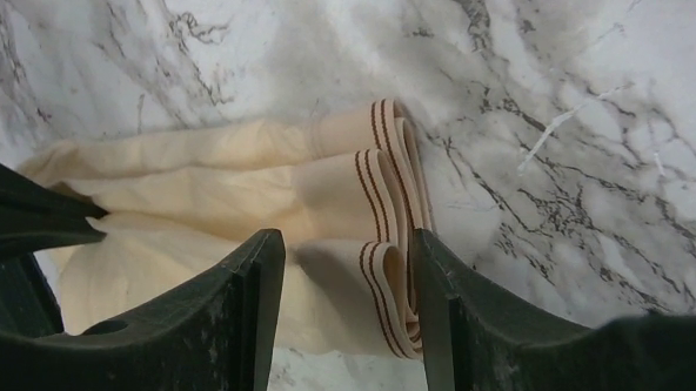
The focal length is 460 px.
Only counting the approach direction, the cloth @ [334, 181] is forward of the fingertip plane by 2.7 centimetres.
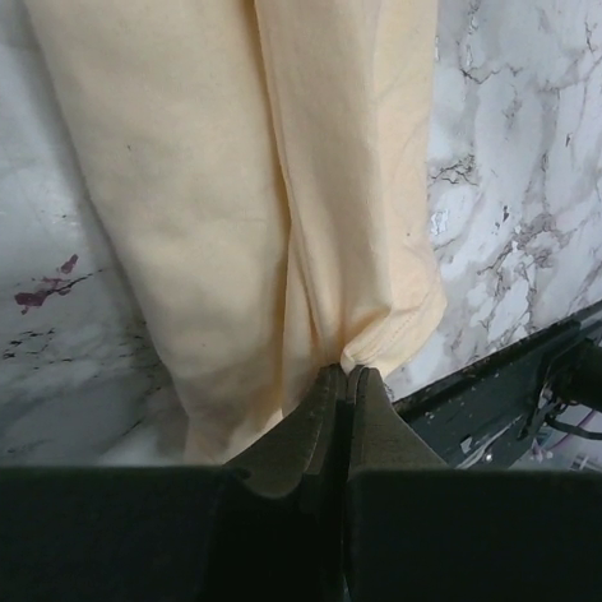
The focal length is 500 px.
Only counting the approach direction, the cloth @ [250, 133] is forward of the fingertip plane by 2.8 centimetres.
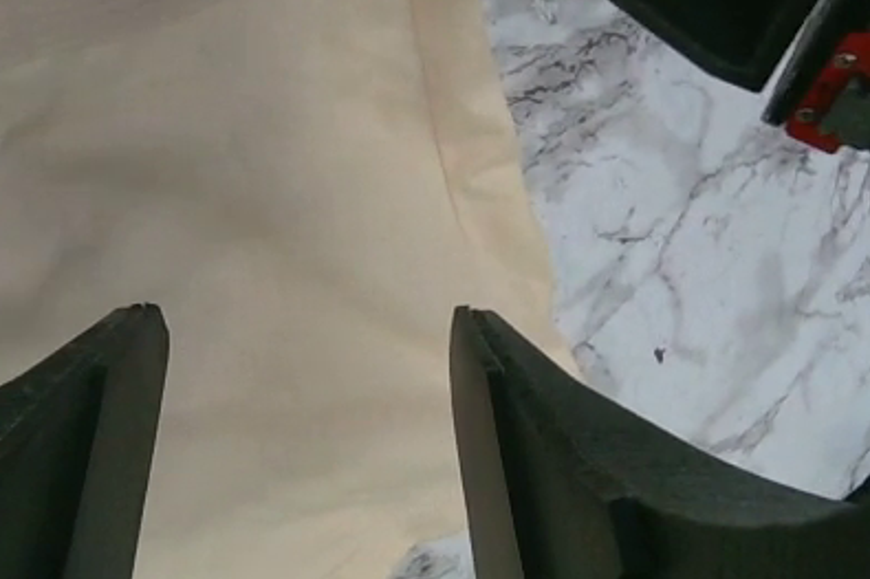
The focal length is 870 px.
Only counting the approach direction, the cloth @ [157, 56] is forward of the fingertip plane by 7.4 centimetres.
